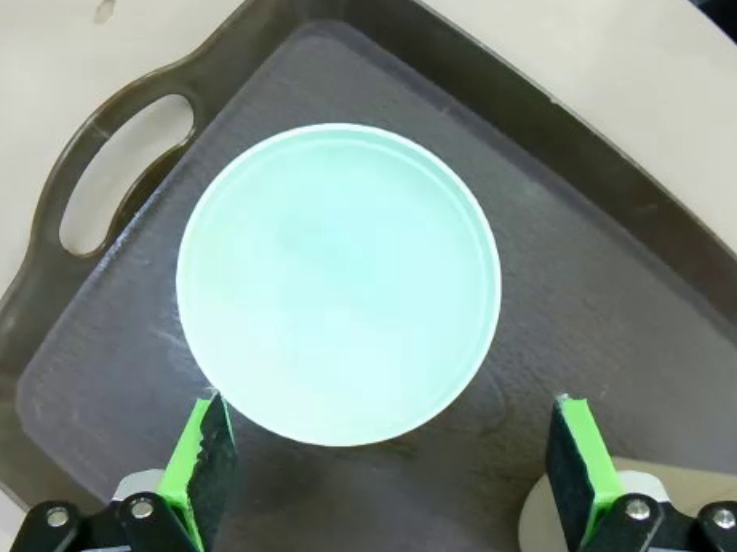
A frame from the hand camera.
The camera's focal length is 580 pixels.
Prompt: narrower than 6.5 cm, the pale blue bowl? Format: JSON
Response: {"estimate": false}

